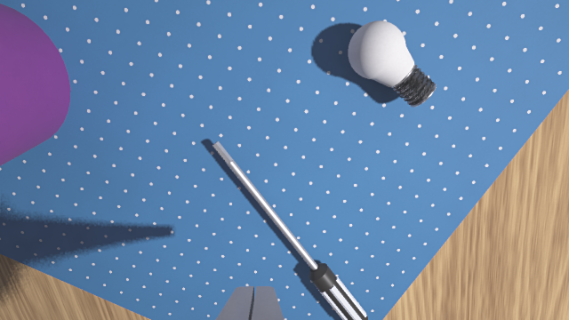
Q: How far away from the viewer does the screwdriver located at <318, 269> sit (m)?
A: Its depth is about 0.147 m.
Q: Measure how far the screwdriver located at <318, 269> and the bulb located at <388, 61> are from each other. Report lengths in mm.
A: I'd say 93 mm.
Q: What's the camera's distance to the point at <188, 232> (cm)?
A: 15.2 cm from the camera.
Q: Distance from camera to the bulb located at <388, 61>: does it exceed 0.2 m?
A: nope
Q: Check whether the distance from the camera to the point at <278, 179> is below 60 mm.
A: nope
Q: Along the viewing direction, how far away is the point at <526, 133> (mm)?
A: Its depth is about 135 mm.
